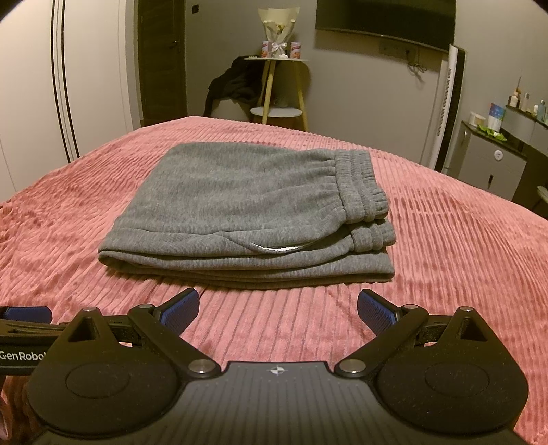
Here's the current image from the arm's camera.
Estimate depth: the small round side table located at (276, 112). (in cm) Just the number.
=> 172.4
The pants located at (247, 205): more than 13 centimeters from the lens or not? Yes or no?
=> yes
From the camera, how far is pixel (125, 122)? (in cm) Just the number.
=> 124.3
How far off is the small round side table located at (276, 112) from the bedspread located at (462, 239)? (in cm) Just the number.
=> 169.1
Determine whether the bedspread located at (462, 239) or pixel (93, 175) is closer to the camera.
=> bedspread located at (462, 239)
